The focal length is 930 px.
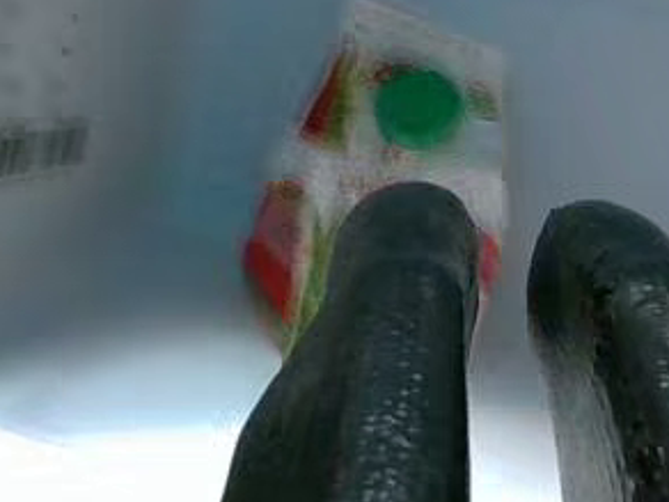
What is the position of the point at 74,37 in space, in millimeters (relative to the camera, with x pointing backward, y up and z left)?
(-301, 69, 83)

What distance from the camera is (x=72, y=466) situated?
23.0 cm

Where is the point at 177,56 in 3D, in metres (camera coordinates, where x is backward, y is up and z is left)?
(-0.371, 0.078, 0.062)

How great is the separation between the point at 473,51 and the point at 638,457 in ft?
0.90

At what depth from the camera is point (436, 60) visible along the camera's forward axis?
1.053 feet

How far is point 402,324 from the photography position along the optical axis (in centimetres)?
6.7

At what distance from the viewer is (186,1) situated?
0.36m

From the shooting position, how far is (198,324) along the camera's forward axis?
0.31m

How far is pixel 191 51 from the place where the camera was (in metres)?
0.38

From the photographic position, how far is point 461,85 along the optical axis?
319mm

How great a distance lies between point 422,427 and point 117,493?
7.11 inches

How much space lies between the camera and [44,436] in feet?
0.78

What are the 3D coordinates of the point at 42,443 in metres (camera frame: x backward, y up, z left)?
(-0.234, -0.045, 0.068)

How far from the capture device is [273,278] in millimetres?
337
